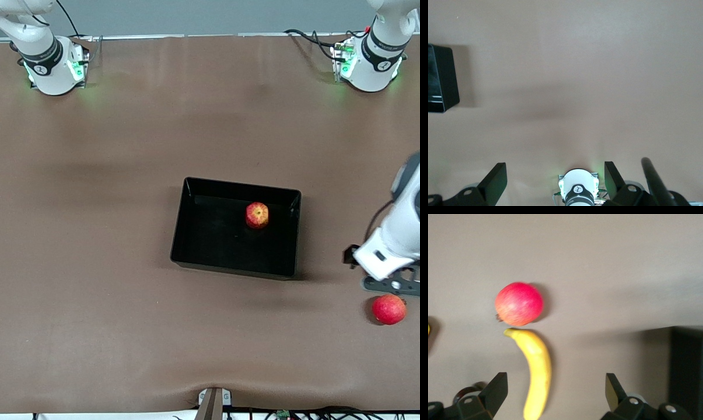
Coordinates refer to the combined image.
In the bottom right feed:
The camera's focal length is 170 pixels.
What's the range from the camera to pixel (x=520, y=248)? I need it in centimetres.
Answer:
32.2 cm
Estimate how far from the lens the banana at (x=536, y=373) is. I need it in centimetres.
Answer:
30.5 cm
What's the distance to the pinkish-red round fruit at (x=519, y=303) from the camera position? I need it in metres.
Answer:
0.261 m
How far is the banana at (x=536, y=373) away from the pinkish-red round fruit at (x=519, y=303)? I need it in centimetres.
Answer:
13.4 cm
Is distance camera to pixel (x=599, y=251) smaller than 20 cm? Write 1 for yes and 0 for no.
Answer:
0
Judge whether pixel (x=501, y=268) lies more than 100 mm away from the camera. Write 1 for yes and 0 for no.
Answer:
1
